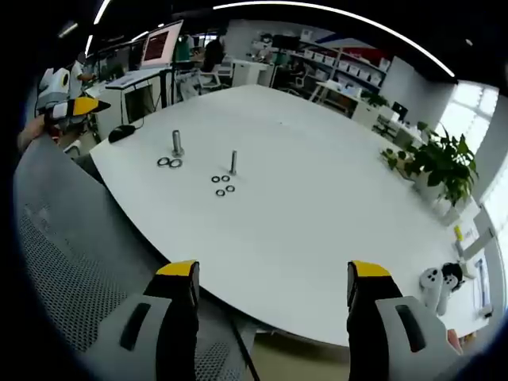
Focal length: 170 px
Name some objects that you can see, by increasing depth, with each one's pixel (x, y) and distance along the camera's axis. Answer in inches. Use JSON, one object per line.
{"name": "metal bolt", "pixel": [178, 151], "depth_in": 14.7}
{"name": "white storage bin", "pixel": [364, 75], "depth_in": 137.5}
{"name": "white storage bin", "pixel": [352, 69], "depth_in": 142.0}
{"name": "white storage bin", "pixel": [317, 57], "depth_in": 156.4}

